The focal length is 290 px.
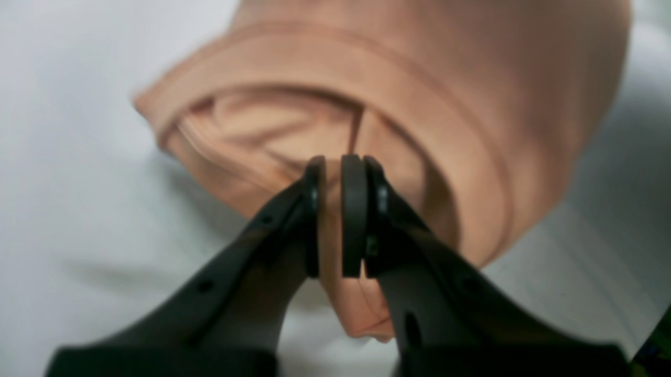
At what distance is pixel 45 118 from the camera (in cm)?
20.2

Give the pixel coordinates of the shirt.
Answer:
[420, 79]

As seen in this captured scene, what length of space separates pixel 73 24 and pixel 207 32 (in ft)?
0.337

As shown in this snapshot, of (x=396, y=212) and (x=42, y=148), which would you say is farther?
(x=42, y=148)

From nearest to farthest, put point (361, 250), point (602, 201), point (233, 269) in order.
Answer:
1. point (233, 269)
2. point (361, 250)
3. point (602, 201)

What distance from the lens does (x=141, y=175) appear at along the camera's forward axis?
0.193 meters

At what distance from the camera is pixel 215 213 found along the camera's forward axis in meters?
0.190

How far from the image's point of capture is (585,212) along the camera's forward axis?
17.6cm

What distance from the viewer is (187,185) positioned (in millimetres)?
190

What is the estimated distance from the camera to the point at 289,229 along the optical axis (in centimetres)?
8.5

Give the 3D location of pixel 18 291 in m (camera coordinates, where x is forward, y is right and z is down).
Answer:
(0.240, -0.280, 0.087)

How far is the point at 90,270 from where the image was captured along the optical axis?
217 mm

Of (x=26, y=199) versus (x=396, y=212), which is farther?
(x=26, y=199)

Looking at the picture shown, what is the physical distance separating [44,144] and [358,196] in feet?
0.832

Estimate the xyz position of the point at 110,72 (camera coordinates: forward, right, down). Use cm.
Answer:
(18.5, -15.2, -7.9)

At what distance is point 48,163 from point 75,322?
0.134m

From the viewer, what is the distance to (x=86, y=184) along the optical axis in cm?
20.3

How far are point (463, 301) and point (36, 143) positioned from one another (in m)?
0.297
